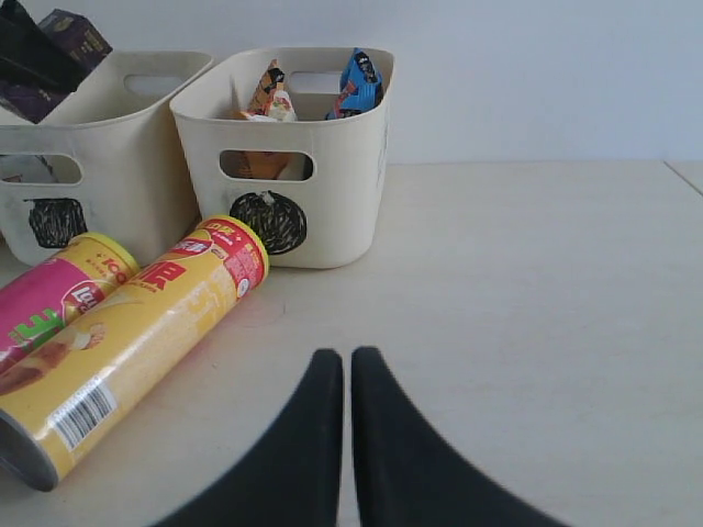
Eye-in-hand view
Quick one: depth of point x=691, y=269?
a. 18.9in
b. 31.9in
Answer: a.
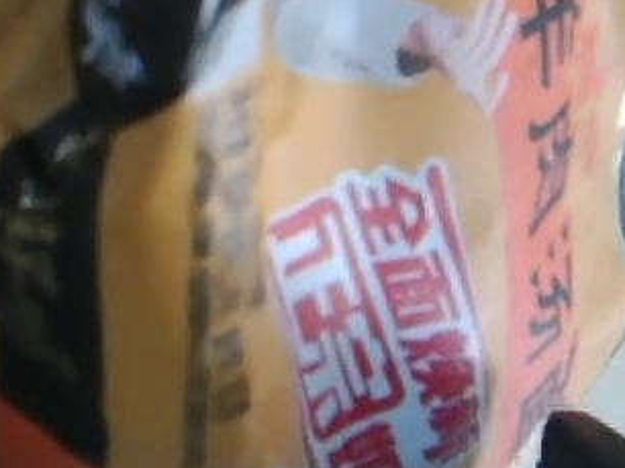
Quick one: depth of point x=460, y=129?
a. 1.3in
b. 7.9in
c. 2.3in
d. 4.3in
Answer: d.
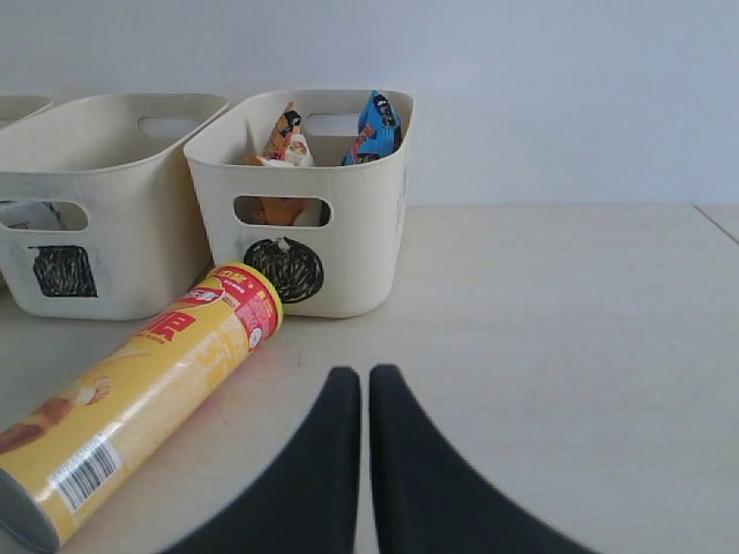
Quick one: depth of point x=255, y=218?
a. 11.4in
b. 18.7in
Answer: b.
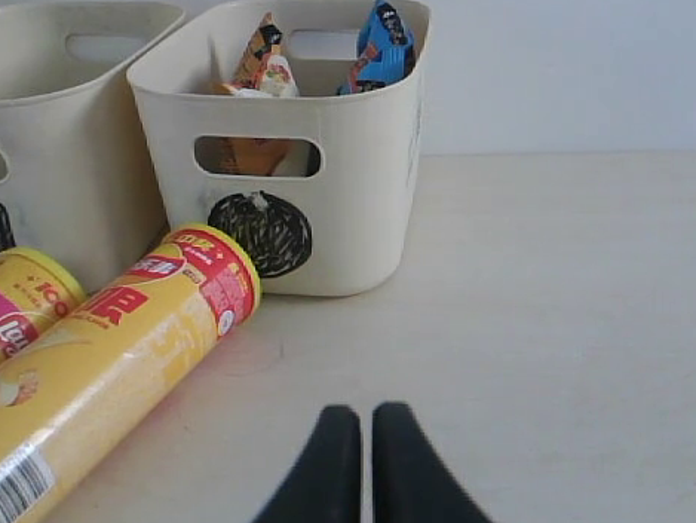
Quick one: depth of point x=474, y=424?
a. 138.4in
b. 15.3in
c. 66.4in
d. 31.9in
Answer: b.
